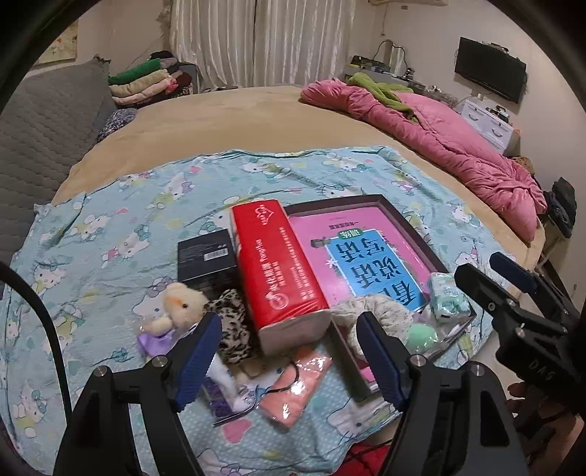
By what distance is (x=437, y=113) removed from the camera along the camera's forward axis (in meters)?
0.767

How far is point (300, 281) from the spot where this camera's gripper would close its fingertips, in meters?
0.090

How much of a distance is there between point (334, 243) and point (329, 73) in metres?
3.174

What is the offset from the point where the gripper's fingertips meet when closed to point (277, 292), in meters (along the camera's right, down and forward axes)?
(-0.012, -0.001, 0.080)

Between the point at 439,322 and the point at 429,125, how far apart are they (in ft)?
3.116

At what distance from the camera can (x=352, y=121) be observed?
2.809 feet

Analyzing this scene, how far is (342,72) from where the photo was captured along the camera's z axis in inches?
91.07

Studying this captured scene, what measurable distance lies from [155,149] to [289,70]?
2540 millimetres

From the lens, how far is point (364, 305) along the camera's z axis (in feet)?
0.907

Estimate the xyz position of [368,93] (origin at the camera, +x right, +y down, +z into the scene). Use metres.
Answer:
(0.370, -0.773, 0.819)

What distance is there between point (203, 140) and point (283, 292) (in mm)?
646

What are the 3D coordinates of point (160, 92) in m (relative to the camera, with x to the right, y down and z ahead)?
(-0.998, -1.259, 1.159)

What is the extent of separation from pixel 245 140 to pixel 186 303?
0.592 m

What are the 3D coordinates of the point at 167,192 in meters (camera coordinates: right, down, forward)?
(-0.274, -0.143, 0.434)

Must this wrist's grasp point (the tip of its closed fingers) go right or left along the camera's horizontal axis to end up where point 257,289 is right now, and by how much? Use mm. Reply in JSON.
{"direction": "left", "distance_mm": 32}

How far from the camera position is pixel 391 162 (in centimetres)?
59.6

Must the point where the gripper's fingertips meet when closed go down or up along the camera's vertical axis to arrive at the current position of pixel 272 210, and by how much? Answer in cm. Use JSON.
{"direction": "up", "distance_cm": 9.4}

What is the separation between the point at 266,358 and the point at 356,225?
0.907 feet

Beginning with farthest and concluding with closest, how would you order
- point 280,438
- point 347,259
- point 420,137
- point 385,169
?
point 420,137, point 385,169, point 347,259, point 280,438

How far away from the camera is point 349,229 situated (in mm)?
389

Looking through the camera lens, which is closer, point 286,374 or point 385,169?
point 286,374

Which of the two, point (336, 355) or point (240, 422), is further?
point (336, 355)

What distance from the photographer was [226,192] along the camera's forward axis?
452 millimetres

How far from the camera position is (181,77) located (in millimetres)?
1479

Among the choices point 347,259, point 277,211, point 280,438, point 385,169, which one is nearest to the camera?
point 280,438

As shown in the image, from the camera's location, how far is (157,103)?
3.668 ft

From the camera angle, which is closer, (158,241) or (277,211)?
(277,211)
